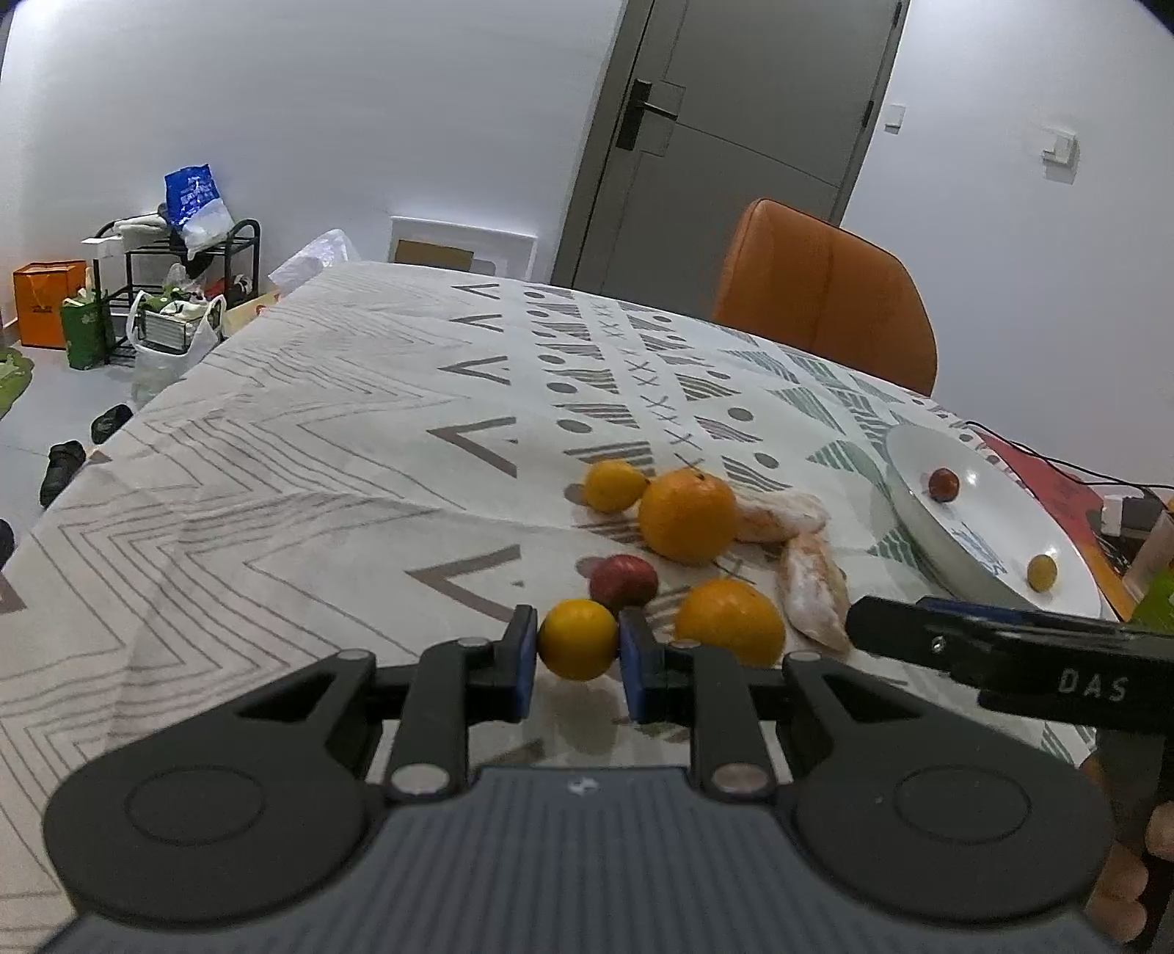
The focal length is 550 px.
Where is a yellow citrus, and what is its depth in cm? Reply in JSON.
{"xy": [577, 639], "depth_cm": 13.6}
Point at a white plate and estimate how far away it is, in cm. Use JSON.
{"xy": [984, 528], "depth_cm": 33.7}
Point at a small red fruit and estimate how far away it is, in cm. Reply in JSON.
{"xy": [943, 485], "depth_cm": 33.6}
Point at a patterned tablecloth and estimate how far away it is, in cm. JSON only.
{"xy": [309, 469], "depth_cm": 21.4}
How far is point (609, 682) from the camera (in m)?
0.17
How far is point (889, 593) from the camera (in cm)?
25.1
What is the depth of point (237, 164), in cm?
126.3
